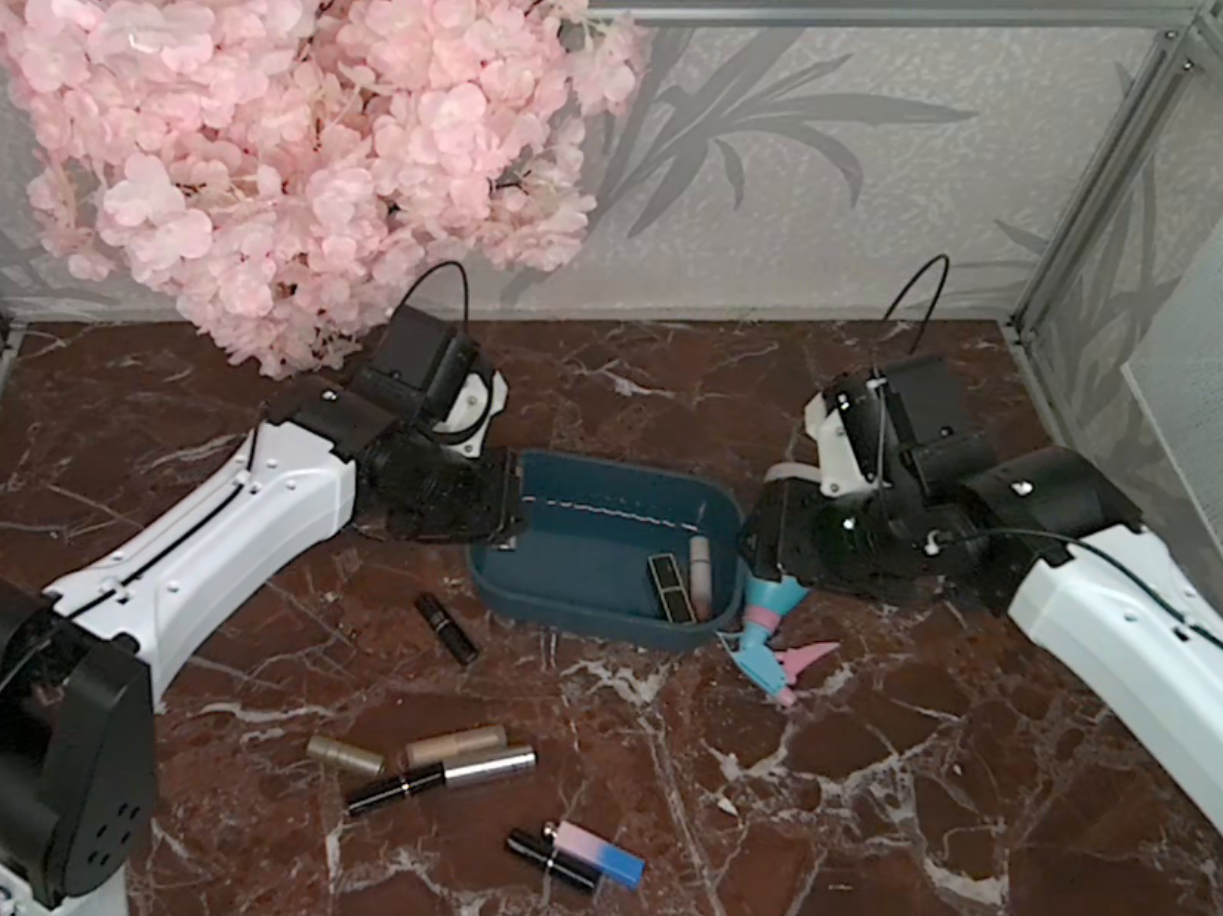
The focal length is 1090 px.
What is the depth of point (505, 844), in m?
0.859
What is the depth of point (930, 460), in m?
0.599
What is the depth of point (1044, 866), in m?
0.862
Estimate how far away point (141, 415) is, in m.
1.147
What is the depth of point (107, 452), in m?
1.118
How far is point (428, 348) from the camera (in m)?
0.705
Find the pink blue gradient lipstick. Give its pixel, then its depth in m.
(625, 864), 0.843 m
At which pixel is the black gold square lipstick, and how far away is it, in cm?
(675, 568), 100.2 cm
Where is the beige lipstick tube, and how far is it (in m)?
(470, 742), 0.905 m
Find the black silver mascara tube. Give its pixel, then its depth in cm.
(507, 761), 88.7 cm
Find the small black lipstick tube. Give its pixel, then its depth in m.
(440, 619), 0.975 m
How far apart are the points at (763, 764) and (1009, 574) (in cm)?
42.6
